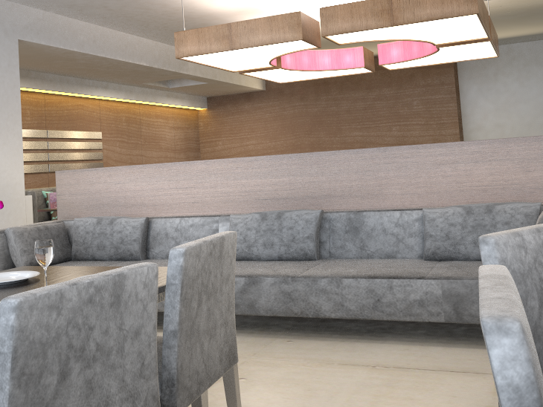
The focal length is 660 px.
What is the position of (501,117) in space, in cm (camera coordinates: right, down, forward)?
(341, -128, 988)

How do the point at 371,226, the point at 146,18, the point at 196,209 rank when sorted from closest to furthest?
1. the point at 371,226
2. the point at 196,209
3. the point at 146,18

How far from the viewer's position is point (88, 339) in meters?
1.17

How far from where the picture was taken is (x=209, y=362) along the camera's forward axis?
174cm

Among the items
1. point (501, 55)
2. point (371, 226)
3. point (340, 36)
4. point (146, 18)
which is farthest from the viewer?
point (501, 55)

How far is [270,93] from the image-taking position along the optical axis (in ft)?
35.0

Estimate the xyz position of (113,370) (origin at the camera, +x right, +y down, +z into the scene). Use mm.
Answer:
(-293, 308, 1246)

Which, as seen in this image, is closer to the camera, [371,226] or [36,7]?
[371,226]

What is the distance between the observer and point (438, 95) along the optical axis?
31.8ft

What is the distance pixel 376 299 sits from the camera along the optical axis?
11.2ft

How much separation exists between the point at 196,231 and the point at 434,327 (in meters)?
1.66

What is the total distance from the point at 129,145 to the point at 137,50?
7.51ft

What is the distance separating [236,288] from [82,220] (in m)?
1.64

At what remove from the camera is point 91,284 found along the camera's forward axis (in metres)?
1.17

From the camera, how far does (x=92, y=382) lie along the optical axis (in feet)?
3.93

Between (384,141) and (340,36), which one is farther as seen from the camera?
(384,141)

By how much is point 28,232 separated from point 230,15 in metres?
3.24

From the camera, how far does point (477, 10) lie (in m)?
4.52

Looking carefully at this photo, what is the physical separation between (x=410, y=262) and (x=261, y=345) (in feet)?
3.13

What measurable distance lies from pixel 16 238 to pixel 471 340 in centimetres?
289

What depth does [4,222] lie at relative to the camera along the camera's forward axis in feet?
17.5

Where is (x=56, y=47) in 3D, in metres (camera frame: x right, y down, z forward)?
(-2.02, -1.46, 5.98)

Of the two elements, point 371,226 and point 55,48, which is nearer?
point 371,226
